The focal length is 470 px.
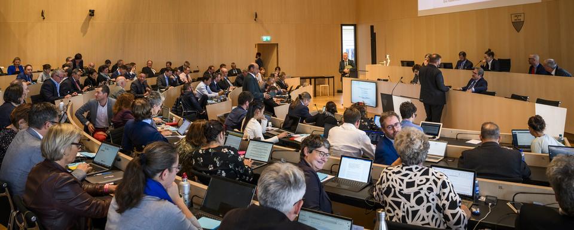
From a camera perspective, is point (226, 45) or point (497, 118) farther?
point (226, 45)

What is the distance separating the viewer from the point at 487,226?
311 cm

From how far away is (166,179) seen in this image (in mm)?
2686

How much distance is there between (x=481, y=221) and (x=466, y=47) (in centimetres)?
1131

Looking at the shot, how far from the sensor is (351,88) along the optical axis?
12.5 m

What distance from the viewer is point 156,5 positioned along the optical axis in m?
16.5

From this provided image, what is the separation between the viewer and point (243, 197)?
3.04m

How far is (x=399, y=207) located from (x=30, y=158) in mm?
2808

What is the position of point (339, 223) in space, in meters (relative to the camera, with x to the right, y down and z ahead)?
(0.28, 0.57, 2.45)

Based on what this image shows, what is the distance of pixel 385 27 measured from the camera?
16984 mm

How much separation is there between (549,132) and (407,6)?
31.6 ft

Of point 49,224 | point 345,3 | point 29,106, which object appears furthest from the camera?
point 345,3

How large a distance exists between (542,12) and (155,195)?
444 inches

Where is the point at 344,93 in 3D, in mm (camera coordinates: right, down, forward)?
(1575, -586, 12977)

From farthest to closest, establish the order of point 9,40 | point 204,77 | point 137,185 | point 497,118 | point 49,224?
1. point 9,40
2. point 204,77
3. point 497,118
4. point 49,224
5. point 137,185

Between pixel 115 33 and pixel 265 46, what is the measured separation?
18.5ft

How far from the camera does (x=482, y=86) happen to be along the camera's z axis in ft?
30.8

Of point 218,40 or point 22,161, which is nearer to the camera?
point 22,161

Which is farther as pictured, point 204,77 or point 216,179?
point 204,77

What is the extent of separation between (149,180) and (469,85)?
842 cm

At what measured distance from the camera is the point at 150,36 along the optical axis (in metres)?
16.5

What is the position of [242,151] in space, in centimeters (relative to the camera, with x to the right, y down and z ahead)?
(-51, 42, 538)

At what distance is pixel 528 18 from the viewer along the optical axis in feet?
37.7
